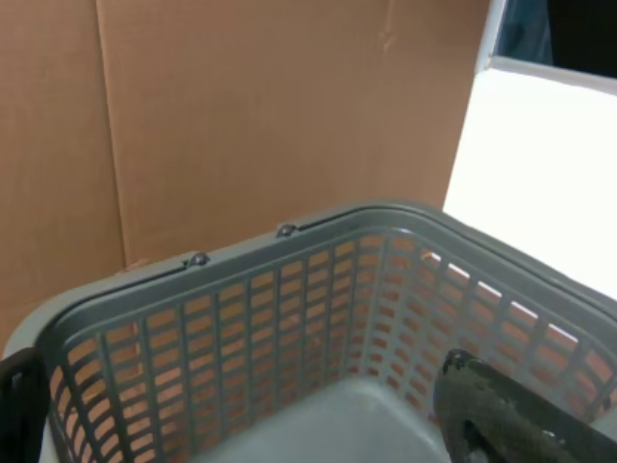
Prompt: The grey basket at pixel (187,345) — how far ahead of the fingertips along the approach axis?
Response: Only counting the approach direction, the grey basket at pixel (187,345) is forward of the fingertip plane by 26.1 centimetres.

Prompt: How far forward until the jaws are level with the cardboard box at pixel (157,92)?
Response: The cardboard box at pixel (157,92) lies ahead of the gripper tips, along the gripper axis, by 40.7 centimetres.

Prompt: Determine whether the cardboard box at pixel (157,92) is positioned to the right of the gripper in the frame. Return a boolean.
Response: false

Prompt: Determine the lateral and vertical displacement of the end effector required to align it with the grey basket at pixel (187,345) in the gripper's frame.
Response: Aligning the claw with the grey basket at pixel (187,345) in the gripper frame takes 4.6 centimetres to the left and 22.9 centimetres down.

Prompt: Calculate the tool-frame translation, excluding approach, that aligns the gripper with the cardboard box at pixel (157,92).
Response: To line the gripper up with the cardboard box at pixel (157,92) in its own frame, it should move 8.1 centimetres to the left and 3.8 centimetres down.

